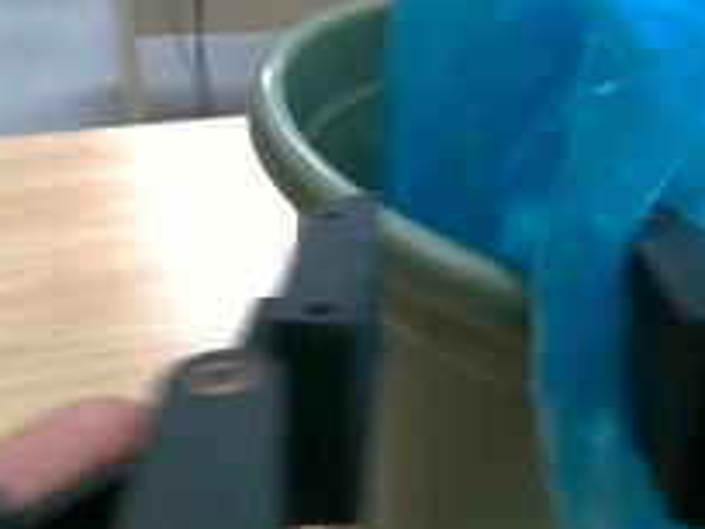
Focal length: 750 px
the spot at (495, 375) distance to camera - 143 mm
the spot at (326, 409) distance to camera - 84 mm
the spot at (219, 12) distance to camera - 1704 mm
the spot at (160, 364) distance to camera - 395 mm
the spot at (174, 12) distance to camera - 1679 mm
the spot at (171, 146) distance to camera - 585 mm
